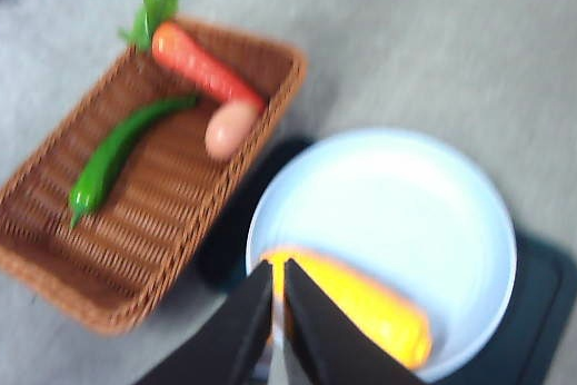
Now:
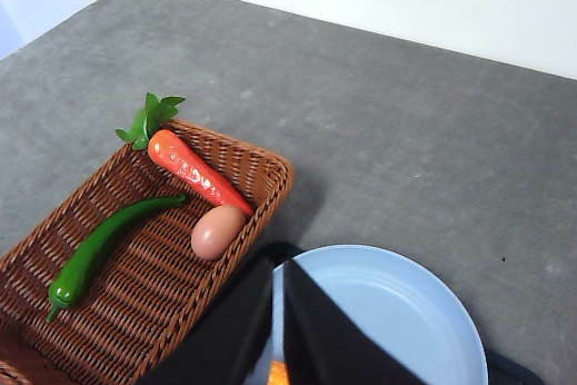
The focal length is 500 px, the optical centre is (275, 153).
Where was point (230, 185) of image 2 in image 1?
[241, 81]
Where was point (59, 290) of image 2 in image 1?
[78, 198]
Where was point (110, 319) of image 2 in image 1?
[132, 223]
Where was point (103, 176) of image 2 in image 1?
[110, 81]
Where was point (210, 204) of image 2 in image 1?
[222, 102]
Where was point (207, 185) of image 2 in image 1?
[217, 83]
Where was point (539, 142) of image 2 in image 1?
[573, 11]
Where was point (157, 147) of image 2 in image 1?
[161, 48]
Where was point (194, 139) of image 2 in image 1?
[199, 37]
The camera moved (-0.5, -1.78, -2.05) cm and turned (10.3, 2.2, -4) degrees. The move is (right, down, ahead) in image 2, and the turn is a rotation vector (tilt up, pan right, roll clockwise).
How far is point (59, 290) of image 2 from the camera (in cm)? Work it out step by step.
Same point in image 1: (78, 198)
Lens distortion: small
With the camera's turn undone = (78, 198) rotated by (-10.3, -2.2, 4) degrees = (43, 277)
Disparity in x = 43 − 59 = -16 px
Pixels from centre = 43 − 275 = -232 px
Depth = (focal length × move right − pixels from centre × move ahead) ÷ disparity = (500 × (-0.5) − (-232) × (-2.05)) ÷ (-16) = (-250 − 475.6) ÷ (-16) = -725.6 ÷ (-16) = 45.4 cm
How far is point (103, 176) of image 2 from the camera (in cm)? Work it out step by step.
Same point in image 1: (110, 81)
Lens distortion: small
With the camera's turn undone = (110, 81) rotated by (-10.3, -2.2, 4) degrees = (93, 159)
Disparity in y = 159 − 176 = -17 px
Pixels from centre = 159 − 153 = 6 px
Depth = (focal length × move down − pixels from centre × move ahead) ÷ disparity = (500 × (-1.78) − 6 × (-2.05)) ÷ (-17) = (-890 − (-12.3)) ÷ (-17) = -877.7 ÷ (-17) = 51.6 cm
